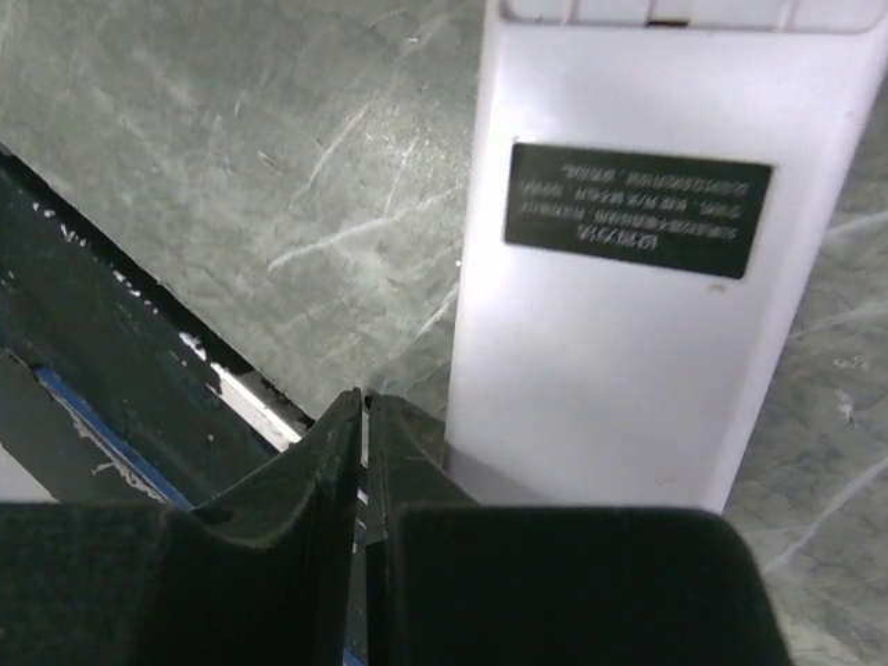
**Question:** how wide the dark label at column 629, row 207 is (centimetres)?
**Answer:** 1.6 centimetres

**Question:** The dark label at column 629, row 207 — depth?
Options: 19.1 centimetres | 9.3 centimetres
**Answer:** 9.3 centimetres

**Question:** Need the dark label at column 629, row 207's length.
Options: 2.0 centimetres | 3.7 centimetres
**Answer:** 3.7 centimetres

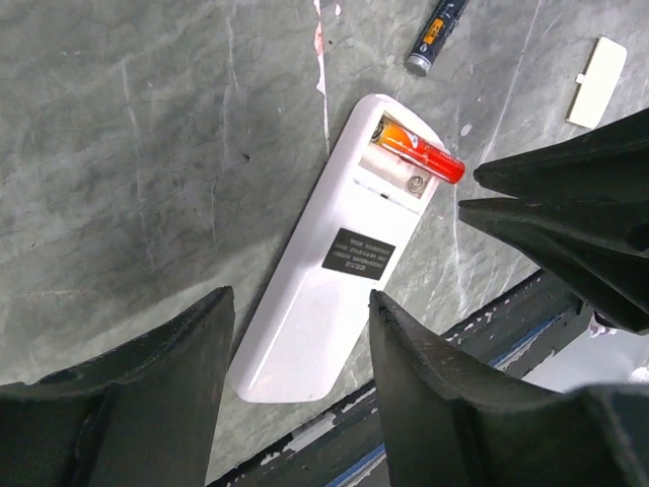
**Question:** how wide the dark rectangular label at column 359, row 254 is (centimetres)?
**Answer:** 1.6 centimetres

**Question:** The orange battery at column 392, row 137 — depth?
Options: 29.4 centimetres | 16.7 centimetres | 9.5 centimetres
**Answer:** 16.7 centimetres

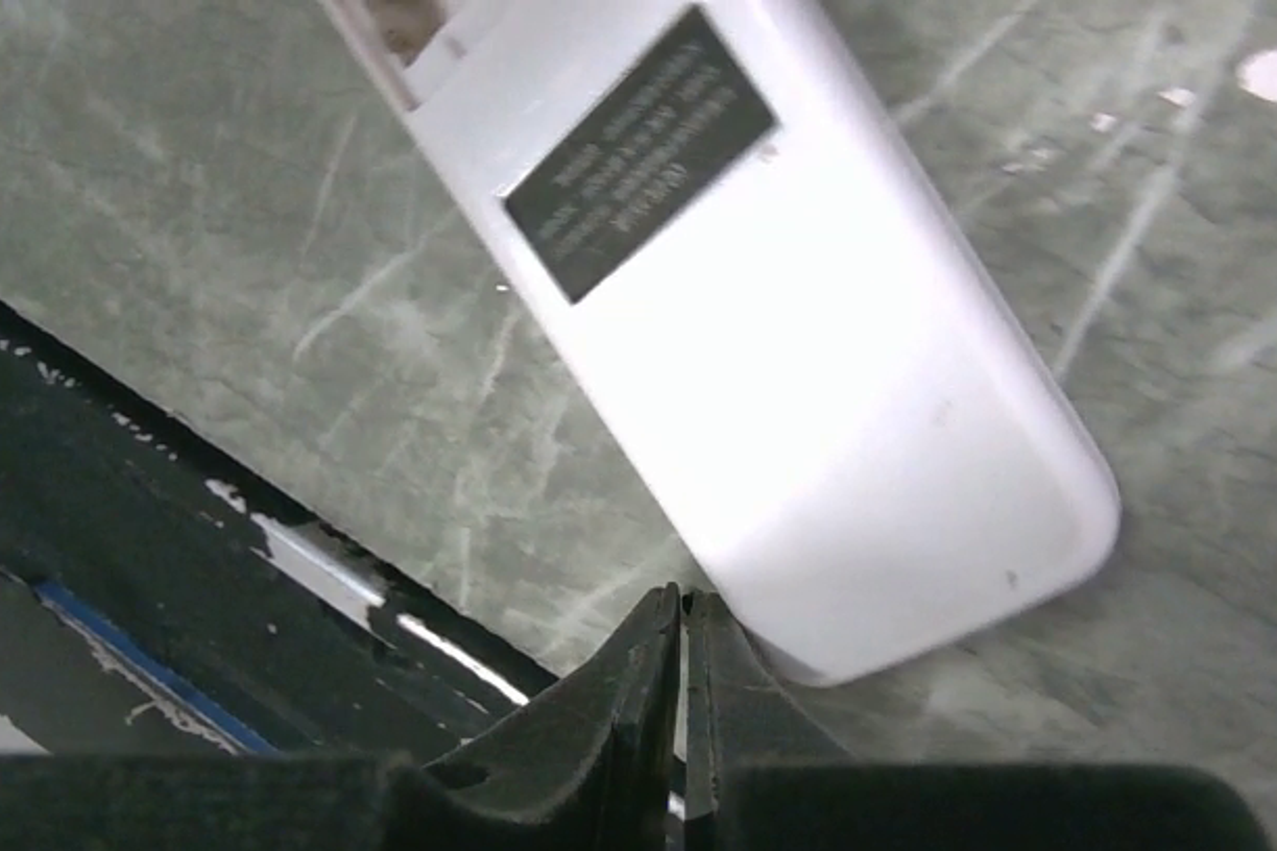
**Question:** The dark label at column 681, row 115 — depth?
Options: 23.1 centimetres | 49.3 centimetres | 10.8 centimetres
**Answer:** 10.8 centimetres

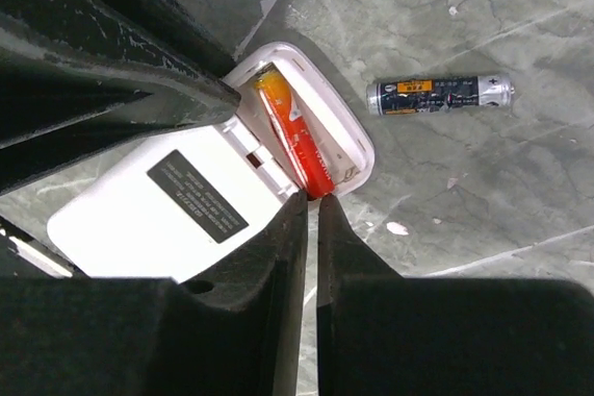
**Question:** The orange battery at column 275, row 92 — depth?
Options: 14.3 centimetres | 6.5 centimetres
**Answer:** 14.3 centimetres

